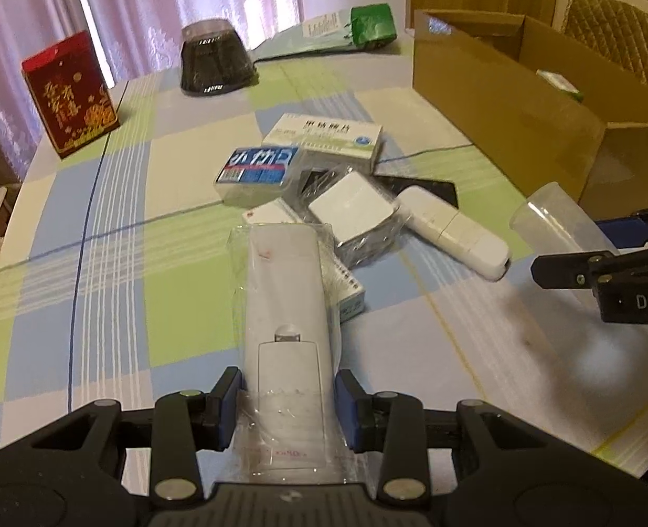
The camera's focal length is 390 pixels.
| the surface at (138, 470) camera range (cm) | 20 |
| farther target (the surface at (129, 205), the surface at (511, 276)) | surface at (129, 205) |
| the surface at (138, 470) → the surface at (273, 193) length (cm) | 25 |
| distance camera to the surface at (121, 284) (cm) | 31 |
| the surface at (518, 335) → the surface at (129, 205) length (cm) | 39 |
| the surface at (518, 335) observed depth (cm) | 27 |
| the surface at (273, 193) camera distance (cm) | 34 |
